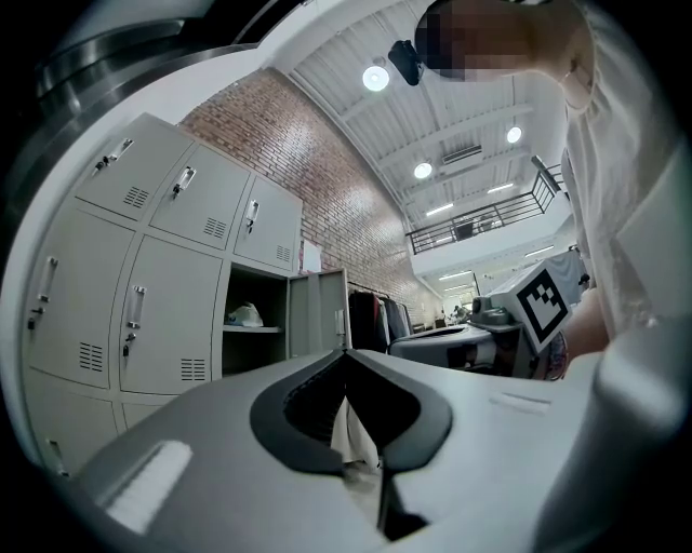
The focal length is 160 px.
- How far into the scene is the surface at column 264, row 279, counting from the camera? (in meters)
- About 0.651 meters.
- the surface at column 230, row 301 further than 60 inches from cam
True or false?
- False.
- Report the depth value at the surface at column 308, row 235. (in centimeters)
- Estimated at 147.0 centimeters.
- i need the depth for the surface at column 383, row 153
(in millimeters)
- The camera is 3969 millimeters from the surface at column 383, row 153.
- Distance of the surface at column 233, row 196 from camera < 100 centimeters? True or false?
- True.
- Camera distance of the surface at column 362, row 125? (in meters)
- It's 3.177 meters away.
